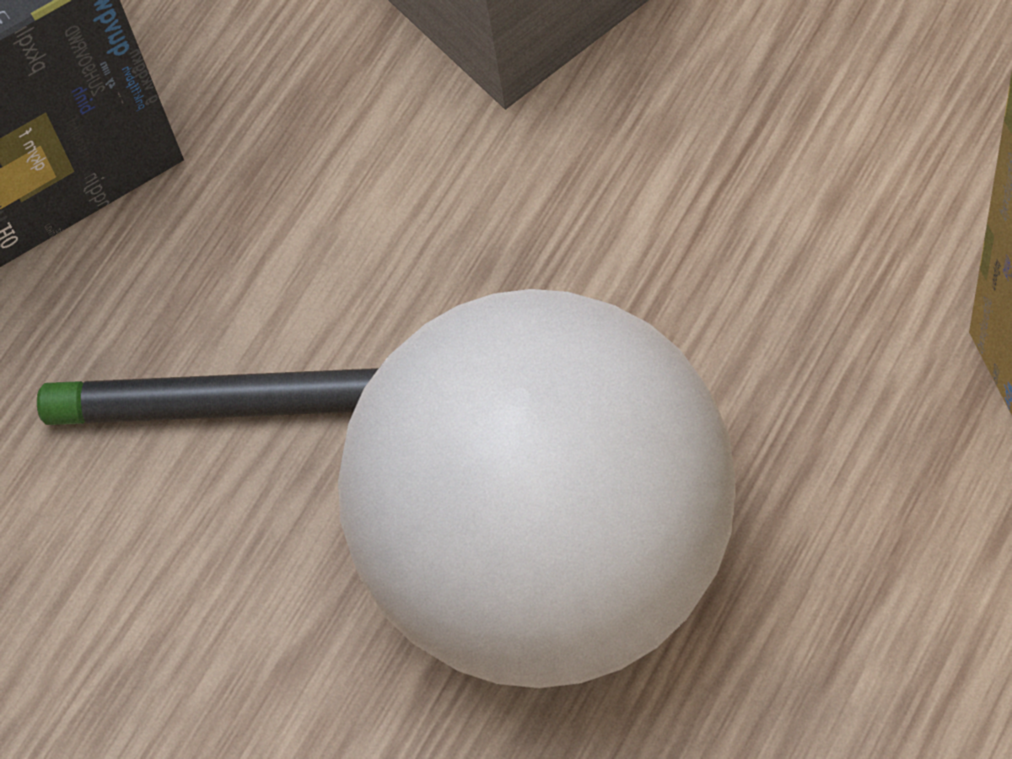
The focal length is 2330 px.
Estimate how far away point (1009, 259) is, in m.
0.426
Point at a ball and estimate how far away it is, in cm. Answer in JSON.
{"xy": [536, 488], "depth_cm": 38.7}
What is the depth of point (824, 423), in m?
0.463
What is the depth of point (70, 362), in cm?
48.7
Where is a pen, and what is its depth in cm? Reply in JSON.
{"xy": [201, 396], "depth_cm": 47.0}
